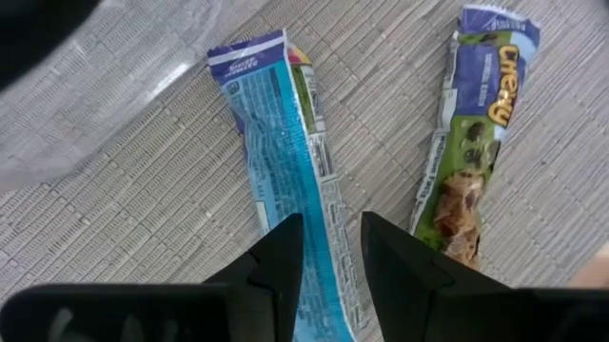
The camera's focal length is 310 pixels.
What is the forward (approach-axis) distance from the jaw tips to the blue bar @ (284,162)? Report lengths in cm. 1.6 centimetres
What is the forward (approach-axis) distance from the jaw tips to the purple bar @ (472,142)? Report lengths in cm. 3.1 centimetres
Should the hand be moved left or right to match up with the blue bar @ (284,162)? left
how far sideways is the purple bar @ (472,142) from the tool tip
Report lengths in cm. 6.0 centimetres to the right
